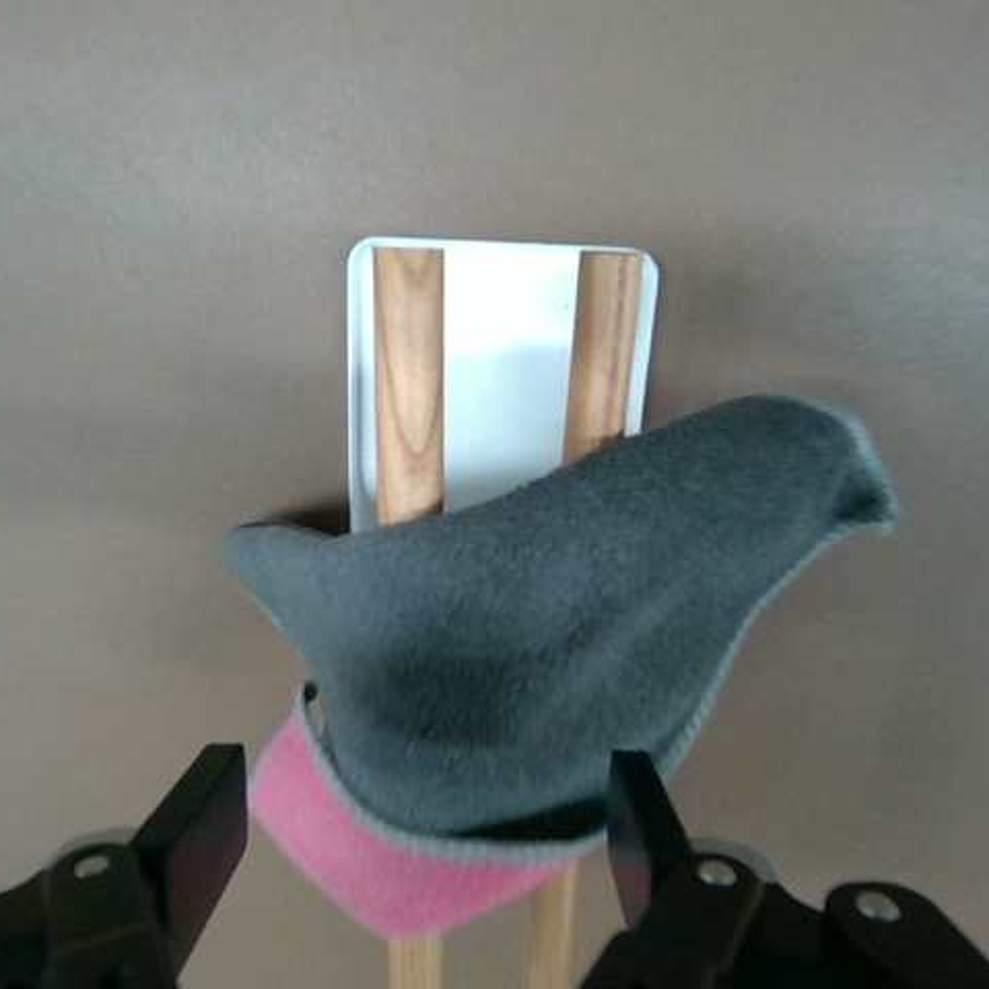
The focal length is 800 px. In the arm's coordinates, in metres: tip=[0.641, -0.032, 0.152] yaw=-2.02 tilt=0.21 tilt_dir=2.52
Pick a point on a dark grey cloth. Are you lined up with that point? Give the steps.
Dark grey cloth: at (561, 619)
Where the gripper would land: (434, 749)
Error right in the picture: about 0.029 m
Error up in the picture: about 0.030 m
Picture right, in the arm's axes = (cos(yaw), sin(yaw)) = (cos(-2.02), sin(-2.02)) = (-0.434, -0.901)
Picture up, in the arm's axes = (-sin(yaw), cos(yaw)) = (0.901, -0.434)
Move = error right * picture right + error up * picture up = 0.029 * (-0.434, -0.901) + 0.030 * (0.901, -0.434) = (0.014, -0.039) m
New position = tip + move = (0.641, -0.032) + (0.014, -0.039) = (0.655, -0.071) m
Distance to move = sqrt(0.014^2 + (-0.039)^2) = 0.041 m
Lined up (within 0.02 m)? 0.041 >= 0.02, so no
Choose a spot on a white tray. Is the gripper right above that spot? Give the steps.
White tray: at (499, 351)
Where the gripper would land: (434, 749)
Error right in the picture: about 0.014 m
Error up in the picture: about 0.077 m
Picture right, in the arm's axes = (cos(yaw), sin(yaw)) = (cos(-2.02), sin(-2.02)) = (-0.434, -0.901)
Picture up, in the arm's axes = (-sin(yaw), cos(yaw)) = (0.901, -0.434)
Move = error right * picture right + error up * picture up = 0.014 * (-0.434, -0.901) + 0.077 * (0.901, -0.434) = (0.063, -0.046) m
New position = tip + move = (0.641, -0.032) + (0.063, -0.046) = (0.704, -0.078) m
Distance to move = sqrt(0.063^2 + (-0.046)^2) = 0.078 m
Lined up (within 0.02 m)? 0.078 >= 0.02, so no
